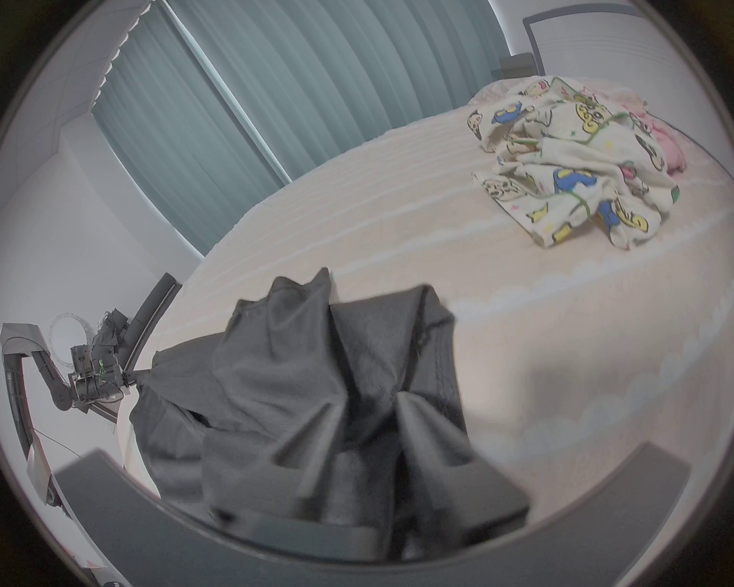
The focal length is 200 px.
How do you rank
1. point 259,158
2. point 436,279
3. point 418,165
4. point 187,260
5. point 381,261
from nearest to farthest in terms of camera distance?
point 436,279 → point 381,261 → point 418,165 → point 259,158 → point 187,260

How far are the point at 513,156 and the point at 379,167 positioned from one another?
0.30 m

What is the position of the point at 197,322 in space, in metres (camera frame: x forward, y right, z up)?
(0.321, -0.341, -0.059)

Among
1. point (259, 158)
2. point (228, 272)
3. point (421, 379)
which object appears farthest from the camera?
point (259, 158)

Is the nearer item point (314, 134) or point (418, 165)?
point (418, 165)

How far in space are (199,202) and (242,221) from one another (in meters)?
1.15

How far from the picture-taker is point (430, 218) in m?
0.18

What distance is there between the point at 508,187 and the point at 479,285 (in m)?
0.13

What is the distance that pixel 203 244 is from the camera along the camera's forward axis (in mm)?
1867

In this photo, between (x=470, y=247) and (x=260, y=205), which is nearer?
(x=470, y=247)

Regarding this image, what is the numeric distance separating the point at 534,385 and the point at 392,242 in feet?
0.52

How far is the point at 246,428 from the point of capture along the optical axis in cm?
14.2

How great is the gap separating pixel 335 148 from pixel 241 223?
2.656 feet

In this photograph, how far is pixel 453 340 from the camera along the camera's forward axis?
110 millimetres

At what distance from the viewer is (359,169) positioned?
46.2cm

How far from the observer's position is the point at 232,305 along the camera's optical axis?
277 millimetres

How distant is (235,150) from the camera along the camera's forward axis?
1.15 meters

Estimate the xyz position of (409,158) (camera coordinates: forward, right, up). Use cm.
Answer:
(35.4, 8.8, 27.6)

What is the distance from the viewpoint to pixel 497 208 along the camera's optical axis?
0.500 ft

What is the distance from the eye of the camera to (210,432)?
0.14 meters

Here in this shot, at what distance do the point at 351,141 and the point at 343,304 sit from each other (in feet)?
4.65

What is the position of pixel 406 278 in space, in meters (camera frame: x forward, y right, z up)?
(0.150, 0.030, 0.012)
